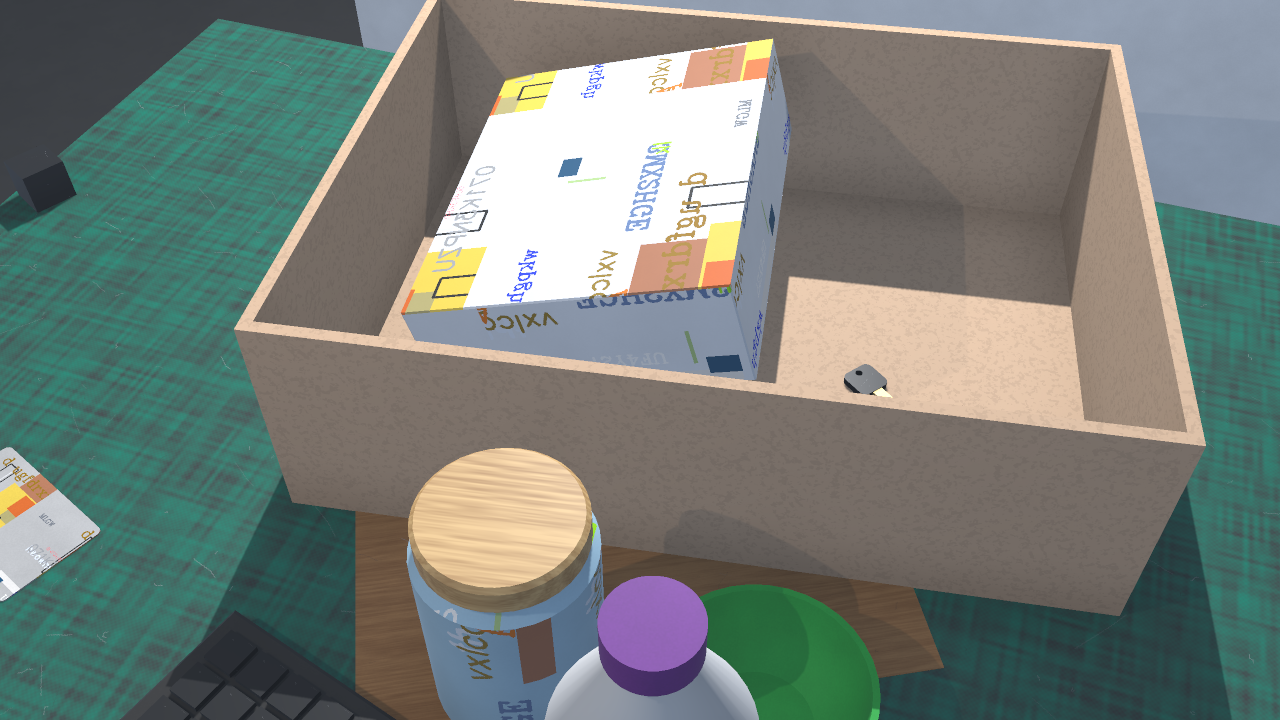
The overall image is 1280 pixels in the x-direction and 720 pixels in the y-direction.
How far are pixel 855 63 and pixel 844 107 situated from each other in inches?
1.21

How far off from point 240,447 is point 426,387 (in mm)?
160

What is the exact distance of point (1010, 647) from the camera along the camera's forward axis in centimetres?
54.1

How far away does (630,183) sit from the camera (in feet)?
1.990

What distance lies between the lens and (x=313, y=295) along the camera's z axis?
0.580 m

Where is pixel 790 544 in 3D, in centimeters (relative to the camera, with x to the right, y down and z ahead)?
(7.0, 8.5, 55.6)

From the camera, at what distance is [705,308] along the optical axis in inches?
21.30

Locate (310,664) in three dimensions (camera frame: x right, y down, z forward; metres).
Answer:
(-0.143, 0.132, 0.521)

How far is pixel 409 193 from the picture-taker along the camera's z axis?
704mm

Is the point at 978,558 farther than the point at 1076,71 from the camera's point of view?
No

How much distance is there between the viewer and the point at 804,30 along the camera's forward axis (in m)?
0.694

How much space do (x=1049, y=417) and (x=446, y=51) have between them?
1.448ft

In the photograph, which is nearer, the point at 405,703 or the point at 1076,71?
the point at 405,703

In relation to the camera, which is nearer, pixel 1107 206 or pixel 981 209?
pixel 1107 206

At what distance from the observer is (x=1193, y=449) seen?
1.539ft

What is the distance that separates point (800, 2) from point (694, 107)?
39.0 centimetres

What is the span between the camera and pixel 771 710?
0.515 metres

